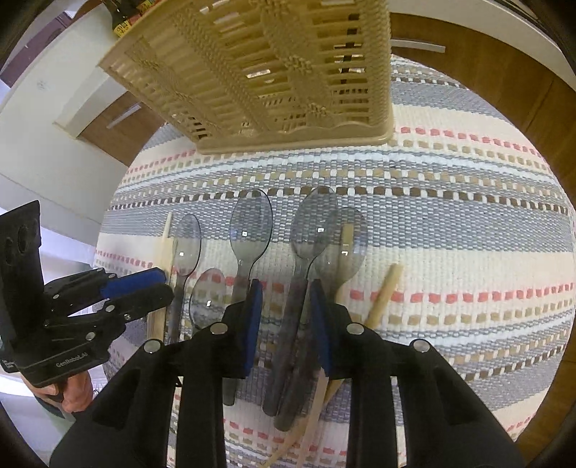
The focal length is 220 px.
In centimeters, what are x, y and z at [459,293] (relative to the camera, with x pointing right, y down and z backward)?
(11.0, 3.8, -10.6)

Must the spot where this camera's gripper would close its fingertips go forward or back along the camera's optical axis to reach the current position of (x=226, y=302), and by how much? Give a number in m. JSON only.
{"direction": "forward", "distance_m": 0.027}

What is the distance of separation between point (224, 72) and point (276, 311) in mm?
155

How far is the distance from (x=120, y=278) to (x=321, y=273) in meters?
0.160

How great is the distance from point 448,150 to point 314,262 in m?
0.135

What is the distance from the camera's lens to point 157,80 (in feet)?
0.336

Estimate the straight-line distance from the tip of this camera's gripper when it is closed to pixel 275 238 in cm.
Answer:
4.4

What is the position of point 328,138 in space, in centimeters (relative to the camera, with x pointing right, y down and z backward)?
(3.1, -7.3, -15.4)

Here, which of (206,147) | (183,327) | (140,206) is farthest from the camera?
(140,206)

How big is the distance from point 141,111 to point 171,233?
31.9 cm

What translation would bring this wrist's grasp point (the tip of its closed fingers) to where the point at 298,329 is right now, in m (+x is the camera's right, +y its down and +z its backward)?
(0.006, 0.025, -0.006)

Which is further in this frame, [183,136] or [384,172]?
[183,136]

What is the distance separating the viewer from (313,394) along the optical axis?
12.0cm

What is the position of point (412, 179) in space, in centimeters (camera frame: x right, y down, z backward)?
(8.7, -3.8, -13.4)

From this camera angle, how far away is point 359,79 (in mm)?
97

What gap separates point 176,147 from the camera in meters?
0.228

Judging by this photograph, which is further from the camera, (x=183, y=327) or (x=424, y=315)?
(x=183, y=327)

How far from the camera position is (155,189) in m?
0.221

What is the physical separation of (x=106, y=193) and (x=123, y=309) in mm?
585

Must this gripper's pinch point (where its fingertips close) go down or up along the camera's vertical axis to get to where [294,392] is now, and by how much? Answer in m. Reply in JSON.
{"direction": "down", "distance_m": 0.072}

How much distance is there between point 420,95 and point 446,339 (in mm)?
198

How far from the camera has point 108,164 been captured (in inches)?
18.31

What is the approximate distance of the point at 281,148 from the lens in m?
0.172

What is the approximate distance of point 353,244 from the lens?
0.451ft

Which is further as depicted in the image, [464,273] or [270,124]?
[270,124]

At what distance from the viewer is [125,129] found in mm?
357

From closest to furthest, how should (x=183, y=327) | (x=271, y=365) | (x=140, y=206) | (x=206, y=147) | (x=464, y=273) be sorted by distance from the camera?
1. (x=464, y=273)
2. (x=271, y=365)
3. (x=183, y=327)
4. (x=206, y=147)
5. (x=140, y=206)
